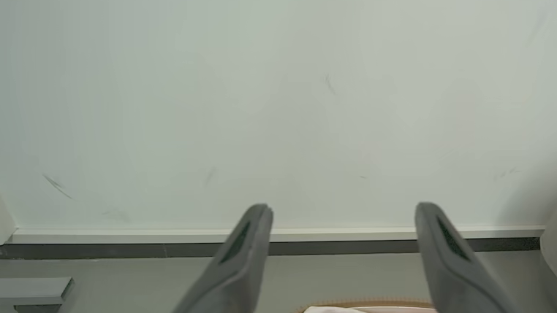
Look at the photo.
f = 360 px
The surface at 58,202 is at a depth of 71.3 centimetres.
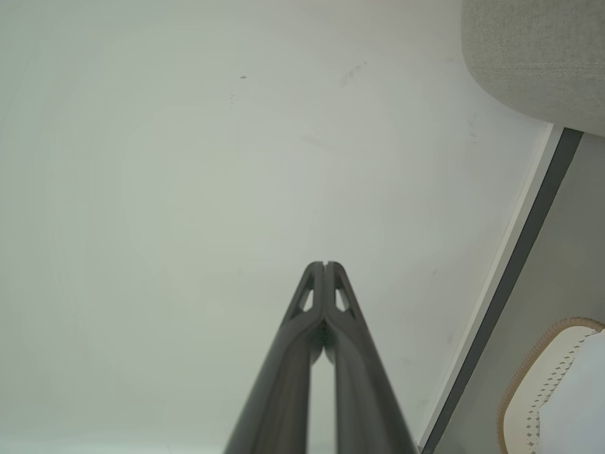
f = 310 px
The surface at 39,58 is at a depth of 48.1 centimetres.
